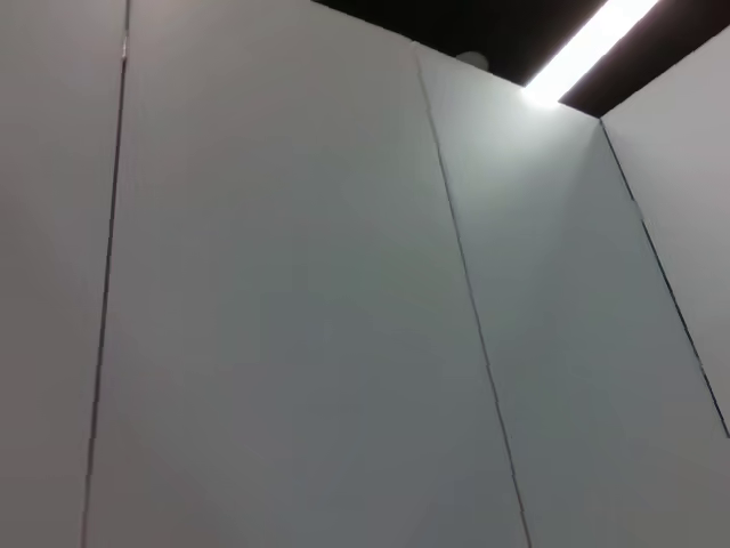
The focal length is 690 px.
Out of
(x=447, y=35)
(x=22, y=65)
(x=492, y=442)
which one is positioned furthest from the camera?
(x=447, y=35)

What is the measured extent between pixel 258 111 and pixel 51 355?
287 millimetres

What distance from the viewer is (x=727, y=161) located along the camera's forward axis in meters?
0.903

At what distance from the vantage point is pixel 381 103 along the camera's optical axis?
0.730 meters

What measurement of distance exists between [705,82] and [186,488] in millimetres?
840

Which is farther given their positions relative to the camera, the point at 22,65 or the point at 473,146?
the point at 473,146

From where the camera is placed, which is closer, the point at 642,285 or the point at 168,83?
the point at 168,83

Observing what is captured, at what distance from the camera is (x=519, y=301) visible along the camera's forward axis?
0.748 m

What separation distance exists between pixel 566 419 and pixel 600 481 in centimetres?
6.8

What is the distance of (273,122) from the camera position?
626 millimetres

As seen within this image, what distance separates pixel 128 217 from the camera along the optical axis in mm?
504

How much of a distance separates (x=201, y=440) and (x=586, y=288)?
53.0cm

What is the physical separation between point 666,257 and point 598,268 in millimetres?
170

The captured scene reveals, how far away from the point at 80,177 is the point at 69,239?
50 mm

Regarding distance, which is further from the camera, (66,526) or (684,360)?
(684,360)

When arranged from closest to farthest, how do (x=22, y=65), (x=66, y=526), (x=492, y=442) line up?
(x=66, y=526), (x=22, y=65), (x=492, y=442)

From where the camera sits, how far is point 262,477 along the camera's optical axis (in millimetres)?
485

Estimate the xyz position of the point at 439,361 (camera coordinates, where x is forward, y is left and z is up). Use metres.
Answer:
(0.632, -0.075, -0.077)

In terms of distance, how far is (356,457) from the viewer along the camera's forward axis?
0.538 m

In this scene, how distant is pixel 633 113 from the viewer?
102.6 centimetres

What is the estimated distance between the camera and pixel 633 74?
6.921 ft

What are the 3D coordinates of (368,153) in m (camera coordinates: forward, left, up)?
(0.686, -0.011, 0.122)

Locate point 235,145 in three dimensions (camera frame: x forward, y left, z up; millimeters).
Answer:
(589, 103, 112)
